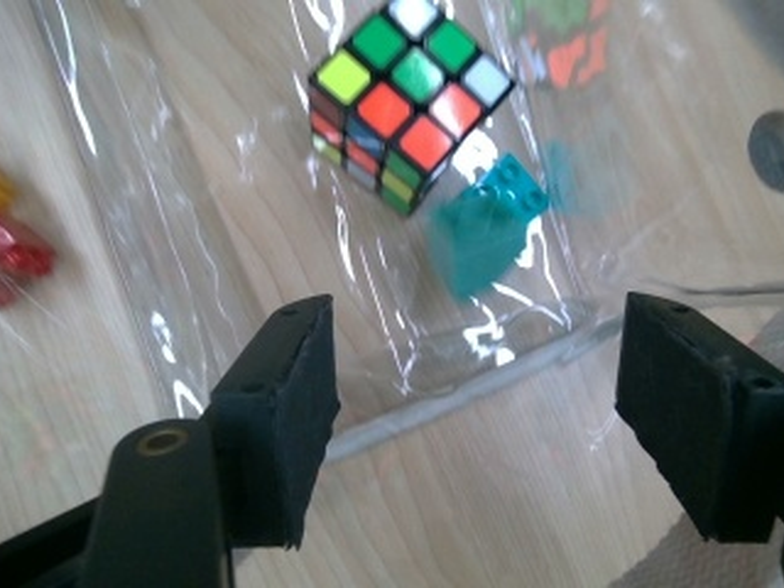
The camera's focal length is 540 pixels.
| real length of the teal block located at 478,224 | 6.0cm |
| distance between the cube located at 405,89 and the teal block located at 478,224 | 6.9cm |
